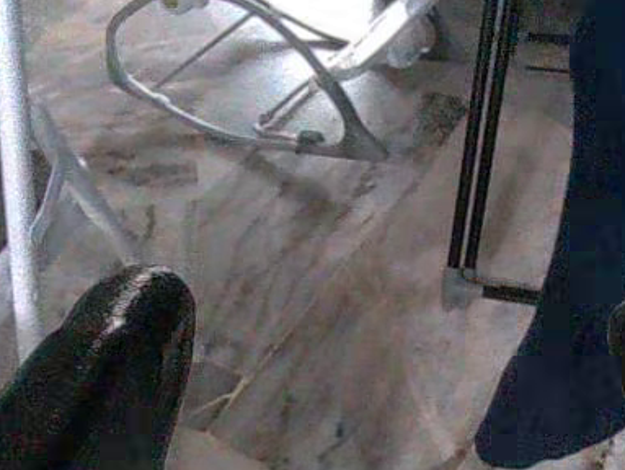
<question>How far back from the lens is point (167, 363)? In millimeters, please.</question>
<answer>88</answer>
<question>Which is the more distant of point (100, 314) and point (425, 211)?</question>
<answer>point (425, 211)</answer>
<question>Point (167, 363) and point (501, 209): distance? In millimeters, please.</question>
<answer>982</answer>
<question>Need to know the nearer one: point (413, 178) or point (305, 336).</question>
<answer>point (305, 336)</answer>
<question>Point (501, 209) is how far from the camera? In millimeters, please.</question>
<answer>1017</answer>
